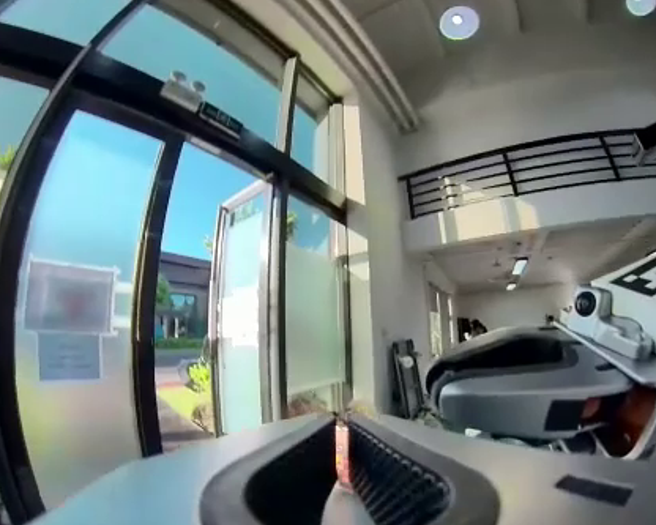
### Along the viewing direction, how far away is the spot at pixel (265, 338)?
~1240 mm.

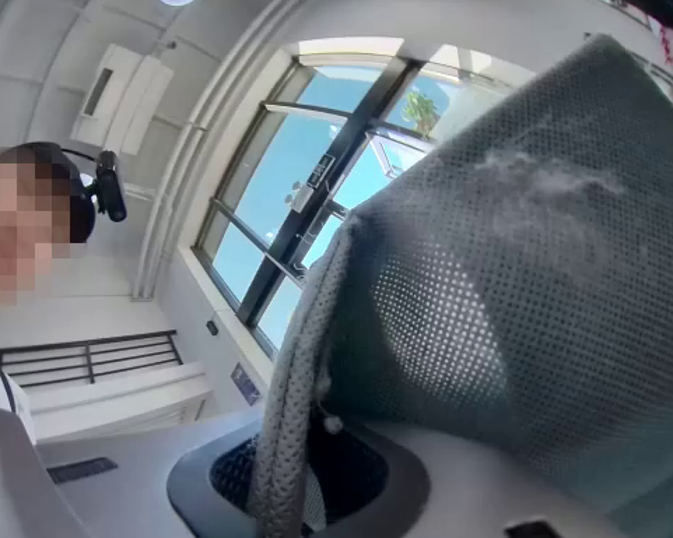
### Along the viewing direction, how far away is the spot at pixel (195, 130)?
~2021 mm.

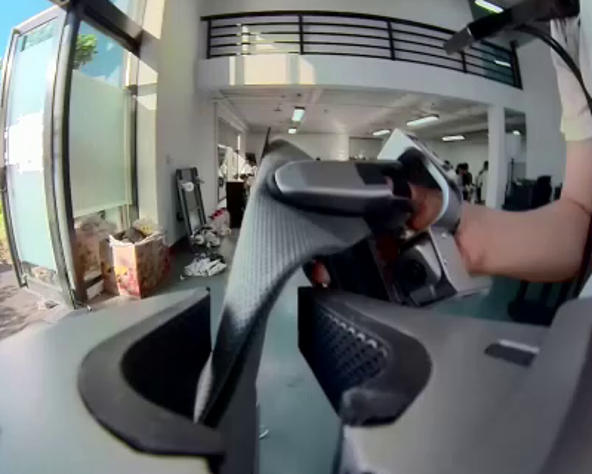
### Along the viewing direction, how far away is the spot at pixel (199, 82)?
~2354 mm.

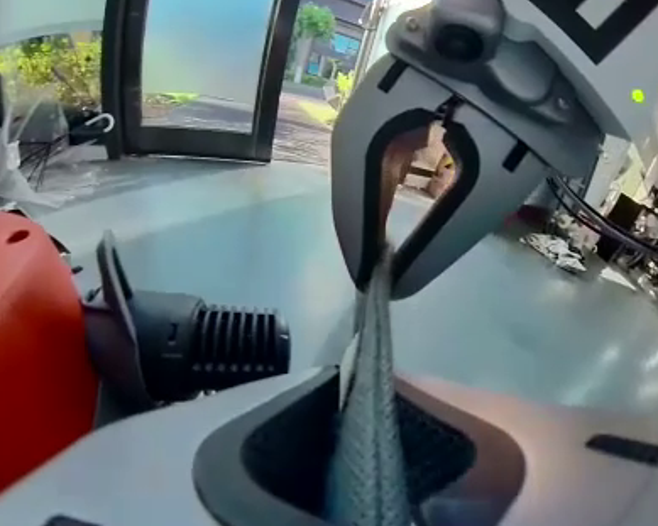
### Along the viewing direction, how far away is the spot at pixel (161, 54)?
~823 mm.

